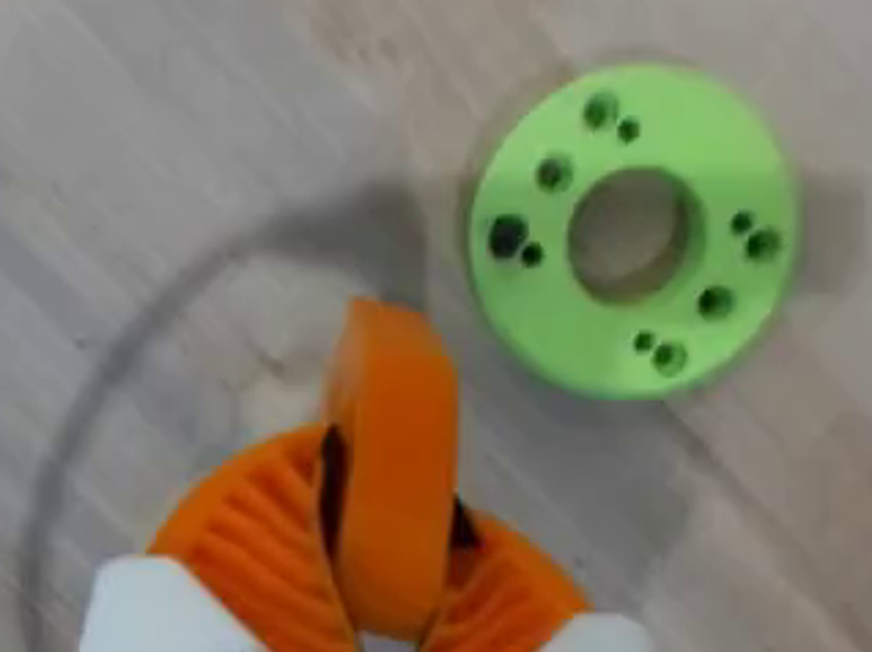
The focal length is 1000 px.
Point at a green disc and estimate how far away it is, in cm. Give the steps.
Pixel: (643, 116)
Endpoints: (483, 307), (782, 157)
Apparent size = sqrt((782 - 483)^2 + (307 - 157)^2) = 335 px
Actual size ≈ 8.7 cm
Depth = focal length * actual size / apparent size = 1000 * 8.7 / 335 = 26.0 cm
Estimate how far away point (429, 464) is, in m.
0.182
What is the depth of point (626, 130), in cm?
27.0
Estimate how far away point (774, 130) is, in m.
0.281
